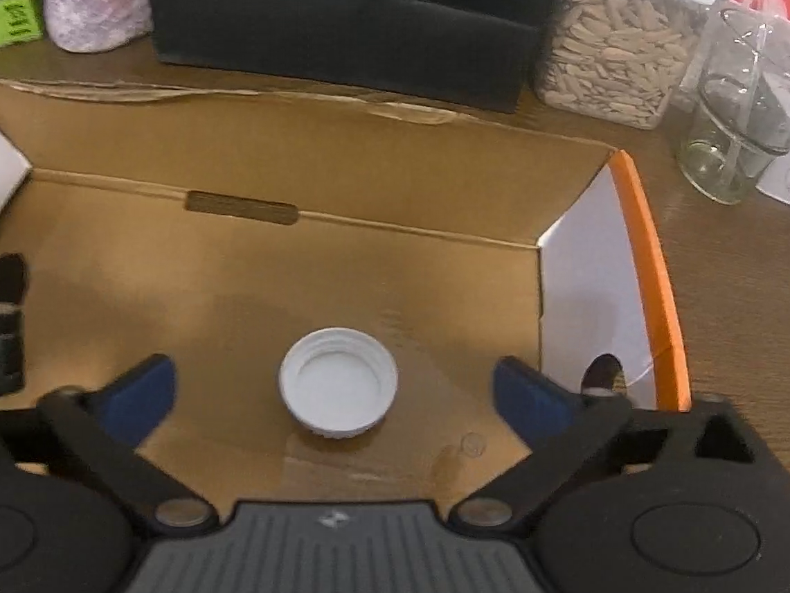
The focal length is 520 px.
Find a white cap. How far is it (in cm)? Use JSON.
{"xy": [336, 381], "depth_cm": 18.3}
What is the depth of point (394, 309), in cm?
22.3
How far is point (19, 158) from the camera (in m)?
0.258
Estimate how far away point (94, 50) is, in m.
0.366
